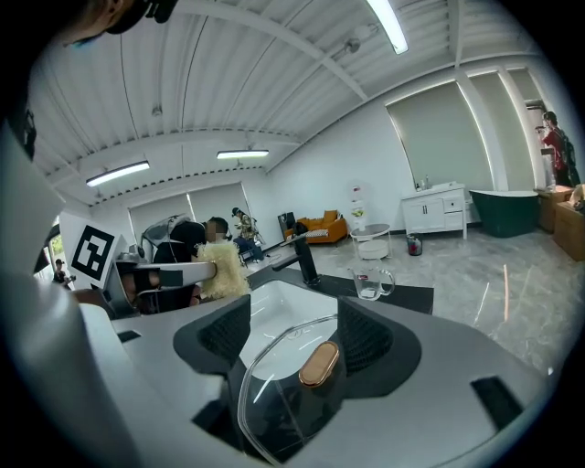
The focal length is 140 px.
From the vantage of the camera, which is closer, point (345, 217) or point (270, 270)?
point (270, 270)

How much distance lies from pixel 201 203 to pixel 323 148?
3.67m

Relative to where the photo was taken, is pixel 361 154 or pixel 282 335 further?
pixel 361 154

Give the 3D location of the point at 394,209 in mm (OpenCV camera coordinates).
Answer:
(2002, -409, 2328)

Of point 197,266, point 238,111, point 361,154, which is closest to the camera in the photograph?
point 197,266

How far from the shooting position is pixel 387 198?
2.38 metres

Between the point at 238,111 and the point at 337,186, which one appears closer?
the point at 238,111

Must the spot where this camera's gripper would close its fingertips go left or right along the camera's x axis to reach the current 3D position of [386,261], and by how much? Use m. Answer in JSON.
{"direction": "right", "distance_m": 1.331}

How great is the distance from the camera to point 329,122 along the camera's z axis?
2518 mm

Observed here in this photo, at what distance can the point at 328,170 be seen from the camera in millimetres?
3135

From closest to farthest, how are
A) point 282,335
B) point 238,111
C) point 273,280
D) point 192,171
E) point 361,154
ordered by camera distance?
1. point 282,335
2. point 273,280
3. point 238,111
4. point 361,154
5. point 192,171

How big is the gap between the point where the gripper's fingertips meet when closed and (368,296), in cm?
31.5

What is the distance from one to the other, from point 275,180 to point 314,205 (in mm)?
1803

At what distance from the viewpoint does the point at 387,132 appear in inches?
77.86

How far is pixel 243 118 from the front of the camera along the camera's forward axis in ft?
6.39

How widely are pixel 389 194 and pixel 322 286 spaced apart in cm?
275.0

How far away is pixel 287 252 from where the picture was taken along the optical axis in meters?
3.69

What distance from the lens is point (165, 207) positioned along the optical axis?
9.803 ft

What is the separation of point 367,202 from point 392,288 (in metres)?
2.88

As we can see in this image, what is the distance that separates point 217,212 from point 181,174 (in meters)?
1.48

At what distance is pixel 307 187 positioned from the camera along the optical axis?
3.75 metres

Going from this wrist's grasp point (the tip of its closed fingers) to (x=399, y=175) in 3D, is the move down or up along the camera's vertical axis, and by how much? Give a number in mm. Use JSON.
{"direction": "up", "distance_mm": 1076}

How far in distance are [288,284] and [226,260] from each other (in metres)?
0.43

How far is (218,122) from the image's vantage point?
180.7 centimetres

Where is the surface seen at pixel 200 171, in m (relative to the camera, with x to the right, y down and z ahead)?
(-2.523, -1.639, 3.238)

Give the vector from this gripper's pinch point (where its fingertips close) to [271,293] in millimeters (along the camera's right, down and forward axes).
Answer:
(-85, 235, 487)

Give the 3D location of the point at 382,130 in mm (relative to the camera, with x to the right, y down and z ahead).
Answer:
(1732, -1925, 2016)
